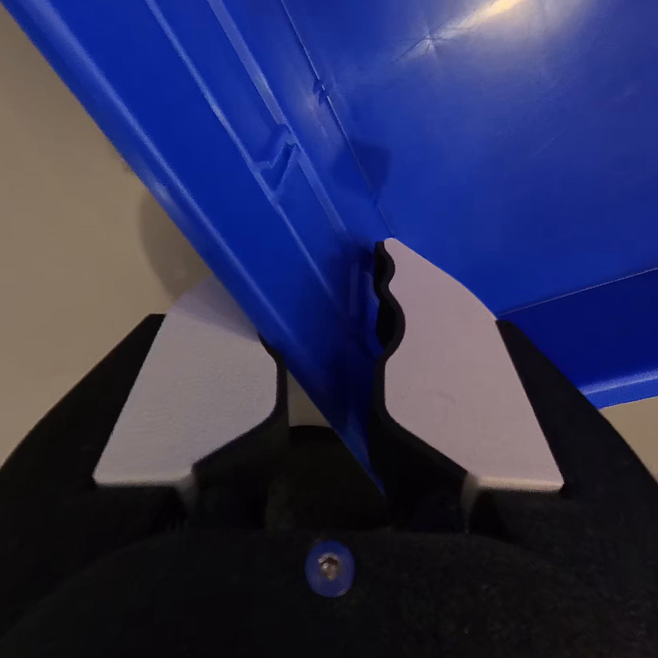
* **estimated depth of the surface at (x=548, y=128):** 14.3 cm
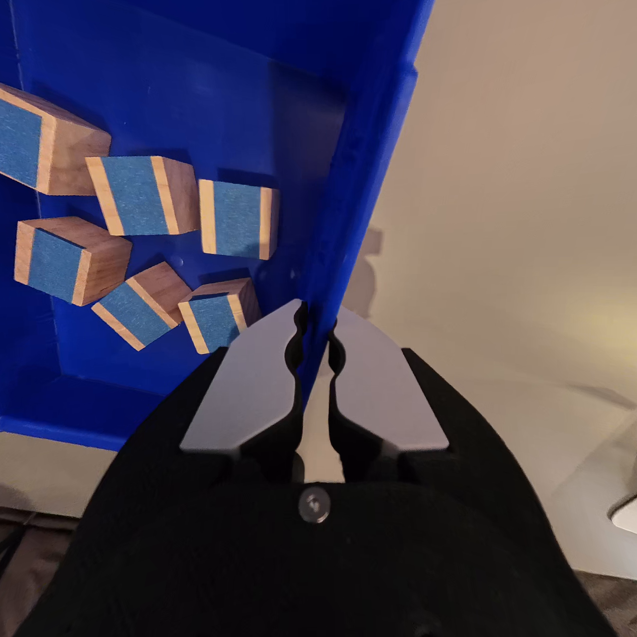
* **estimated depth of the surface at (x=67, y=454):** 28.0 cm
